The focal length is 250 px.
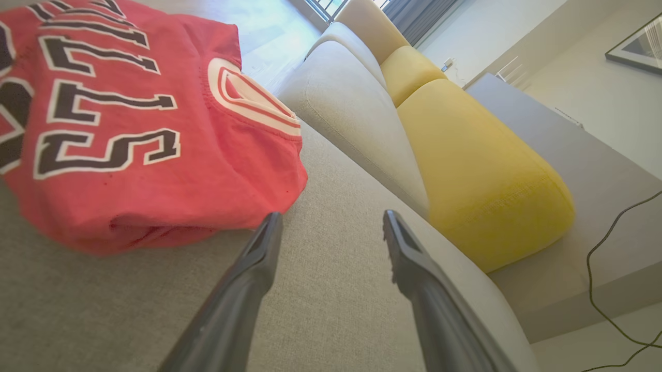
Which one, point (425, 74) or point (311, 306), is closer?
point (311, 306)

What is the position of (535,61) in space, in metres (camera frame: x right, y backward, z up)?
(1.344, -1.608, 0.893)

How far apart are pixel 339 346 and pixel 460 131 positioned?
3.332 ft

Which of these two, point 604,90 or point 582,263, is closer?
point 582,263

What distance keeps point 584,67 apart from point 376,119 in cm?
147.5

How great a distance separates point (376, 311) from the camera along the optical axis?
0.27 metres

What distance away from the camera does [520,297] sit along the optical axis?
79.6cm

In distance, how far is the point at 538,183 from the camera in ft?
2.28

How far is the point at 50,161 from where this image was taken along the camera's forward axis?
0.10 metres

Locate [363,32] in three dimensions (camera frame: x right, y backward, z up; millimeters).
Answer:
(313, -2438, 1604)

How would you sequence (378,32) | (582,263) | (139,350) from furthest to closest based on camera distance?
(378,32) > (582,263) > (139,350)

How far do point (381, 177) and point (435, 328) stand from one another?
2.231 feet

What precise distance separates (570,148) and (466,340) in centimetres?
127.6

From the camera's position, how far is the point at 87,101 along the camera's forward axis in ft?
0.42

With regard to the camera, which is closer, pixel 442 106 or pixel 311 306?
pixel 311 306

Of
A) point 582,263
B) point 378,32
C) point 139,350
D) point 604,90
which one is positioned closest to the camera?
point 139,350

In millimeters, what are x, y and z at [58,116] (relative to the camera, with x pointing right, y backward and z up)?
(-131, -114, 38)

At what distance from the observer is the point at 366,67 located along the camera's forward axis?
1.55 metres

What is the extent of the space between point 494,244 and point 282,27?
225.9 centimetres

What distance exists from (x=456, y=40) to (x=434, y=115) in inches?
63.41

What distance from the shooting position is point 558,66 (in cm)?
154.2

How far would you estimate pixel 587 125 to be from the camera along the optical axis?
1191 mm

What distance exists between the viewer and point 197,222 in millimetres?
138
